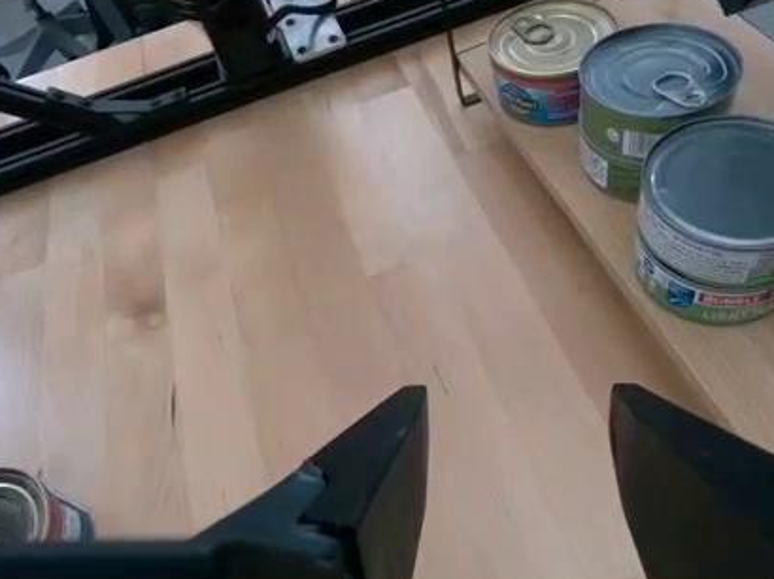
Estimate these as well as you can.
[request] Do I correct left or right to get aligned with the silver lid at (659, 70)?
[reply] right
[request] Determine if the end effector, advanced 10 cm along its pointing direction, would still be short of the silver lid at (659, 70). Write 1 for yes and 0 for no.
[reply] 1
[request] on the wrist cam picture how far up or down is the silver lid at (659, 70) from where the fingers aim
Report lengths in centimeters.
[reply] 6.1 cm up
